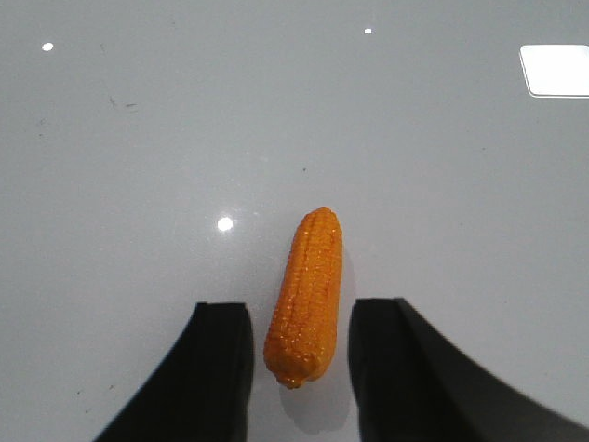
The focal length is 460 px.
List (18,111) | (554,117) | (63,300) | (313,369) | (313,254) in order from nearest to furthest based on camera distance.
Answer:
(313,369), (313,254), (63,300), (554,117), (18,111)

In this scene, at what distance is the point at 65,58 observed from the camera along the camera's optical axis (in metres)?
0.52

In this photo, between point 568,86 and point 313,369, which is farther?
point 568,86

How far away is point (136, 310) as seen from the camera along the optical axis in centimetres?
35.6

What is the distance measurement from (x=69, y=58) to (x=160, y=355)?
369 millimetres

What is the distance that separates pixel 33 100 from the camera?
484 mm

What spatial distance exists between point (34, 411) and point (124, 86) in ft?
1.05

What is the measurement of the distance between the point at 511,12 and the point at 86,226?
1.619 feet

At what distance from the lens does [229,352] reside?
9.4cm

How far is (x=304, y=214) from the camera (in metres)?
0.39

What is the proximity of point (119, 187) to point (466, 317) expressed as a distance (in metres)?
0.31

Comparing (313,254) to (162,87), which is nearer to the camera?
(313,254)

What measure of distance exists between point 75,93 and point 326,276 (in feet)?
1.16

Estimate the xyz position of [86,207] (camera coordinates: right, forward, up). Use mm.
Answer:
(-185, 408, 12)

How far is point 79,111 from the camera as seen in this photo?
47.1 centimetres

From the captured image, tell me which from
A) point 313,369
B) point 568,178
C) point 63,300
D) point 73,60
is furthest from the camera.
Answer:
point 73,60

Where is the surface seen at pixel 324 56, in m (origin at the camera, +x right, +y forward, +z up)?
(0.032, 0.491, 0.177)

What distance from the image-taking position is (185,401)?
8.1cm

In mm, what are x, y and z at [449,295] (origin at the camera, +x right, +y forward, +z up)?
(116, 347, -56)

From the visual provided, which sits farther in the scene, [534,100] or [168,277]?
[534,100]

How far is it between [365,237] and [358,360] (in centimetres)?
27.9

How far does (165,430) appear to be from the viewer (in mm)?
74

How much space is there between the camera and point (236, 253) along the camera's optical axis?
0.38 m
